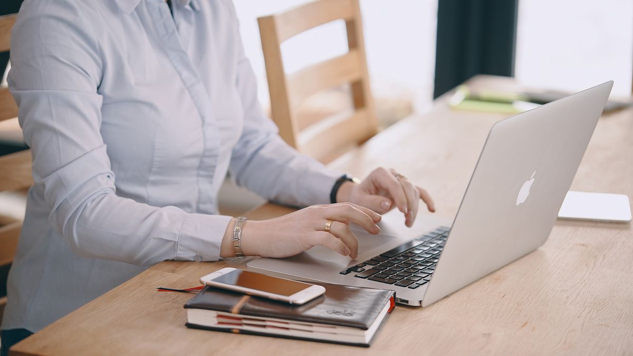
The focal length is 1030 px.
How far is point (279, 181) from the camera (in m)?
1.407
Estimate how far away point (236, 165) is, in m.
1.481
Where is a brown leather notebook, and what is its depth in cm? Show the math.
Location: (295, 320)
Edge pixels: (189, 313), (388, 315)
Size in the image = sqrt((388 - 189)^2 + (315 - 313)^2) = 199 px
Real size: about 19.0 cm
Distance from the camera = focal length * real size / size in the image = 1030 * 19.0 / 199 = 98.3 cm
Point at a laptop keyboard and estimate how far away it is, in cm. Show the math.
Location: (405, 261)
Edge pixels: (341, 273), (446, 241)
Size in the image = sqrt((446 - 341)^2 + (273 - 241)^2) = 110 px
Real size: about 12.1 cm
Distance from the camera = focal length * real size / size in the image = 1030 * 12.1 / 110 = 113.3 cm
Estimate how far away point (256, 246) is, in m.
1.150
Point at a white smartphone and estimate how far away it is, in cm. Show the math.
Location: (262, 285)
Edge pixels: (201, 277), (322, 294)
Size in the image = sqrt((322 - 201)^2 + (294 - 277)^2) = 122 px
Real size: about 11.9 cm
Distance from the camera = focal length * real size / size in the image = 1030 * 11.9 / 122 = 100.5 cm
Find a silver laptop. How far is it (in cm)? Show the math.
Location: (481, 218)
Edge pixels: (256, 271), (610, 88)
Size in the image = sqrt((610 - 256)^2 + (271 - 88)^2) = 399 px
Real size: about 42.5 cm
Distance from the camera = focal length * real size / size in the image = 1030 * 42.5 / 399 = 109.7 cm
